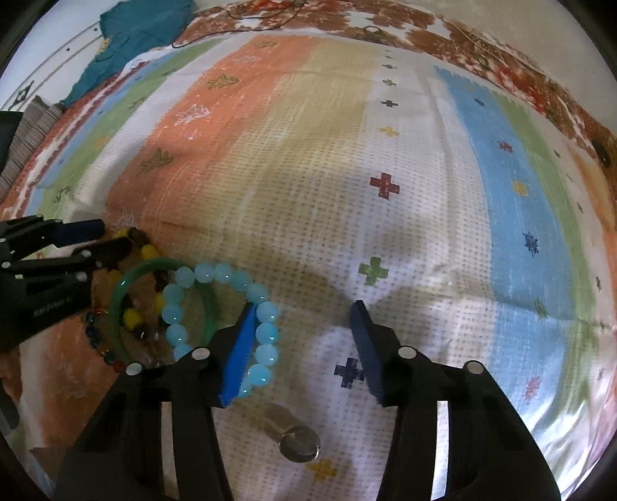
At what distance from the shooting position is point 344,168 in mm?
152

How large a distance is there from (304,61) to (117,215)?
278 mm

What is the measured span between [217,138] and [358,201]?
128 millimetres

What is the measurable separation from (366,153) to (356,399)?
0.16m

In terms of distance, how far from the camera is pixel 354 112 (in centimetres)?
18.1

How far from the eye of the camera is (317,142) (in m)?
0.16

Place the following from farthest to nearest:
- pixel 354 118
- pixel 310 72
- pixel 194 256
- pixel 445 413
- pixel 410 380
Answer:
pixel 310 72, pixel 354 118, pixel 194 256, pixel 445 413, pixel 410 380

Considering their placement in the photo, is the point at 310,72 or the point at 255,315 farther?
the point at 310,72

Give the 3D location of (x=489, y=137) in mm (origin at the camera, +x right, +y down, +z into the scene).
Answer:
(202, -127, 182)

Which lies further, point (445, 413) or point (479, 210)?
point (479, 210)

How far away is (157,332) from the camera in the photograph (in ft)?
0.38

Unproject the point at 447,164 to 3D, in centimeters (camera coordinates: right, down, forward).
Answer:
(11.1, -7.0, 15.7)

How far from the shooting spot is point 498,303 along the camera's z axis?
112mm

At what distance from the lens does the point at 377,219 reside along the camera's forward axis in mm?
136

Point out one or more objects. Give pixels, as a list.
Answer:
- silver ring (300, 447)
- pale blue beaded bracelet (266, 312)
- smooth green bangle (127, 285)

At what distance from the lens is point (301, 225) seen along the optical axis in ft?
0.44

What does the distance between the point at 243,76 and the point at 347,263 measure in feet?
0.83

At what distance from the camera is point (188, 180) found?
0.506 ft
